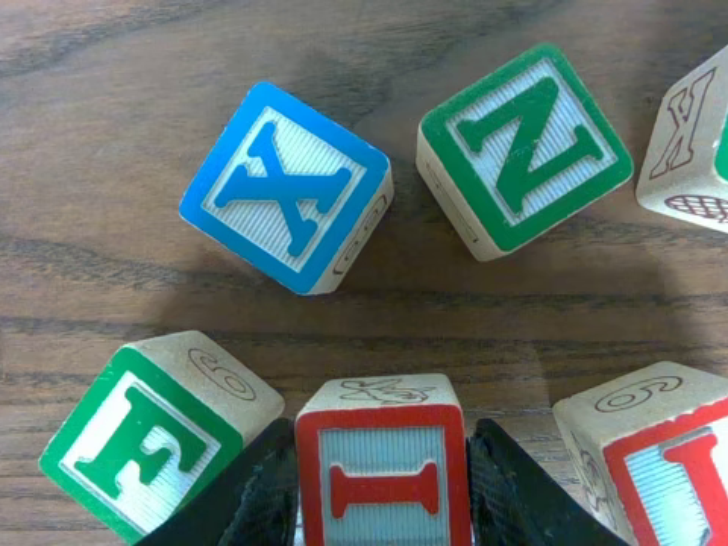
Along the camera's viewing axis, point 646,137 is 11.5 cm out.
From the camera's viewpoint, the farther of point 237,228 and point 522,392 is point 522,392.
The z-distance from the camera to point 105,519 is 9.4 cm.
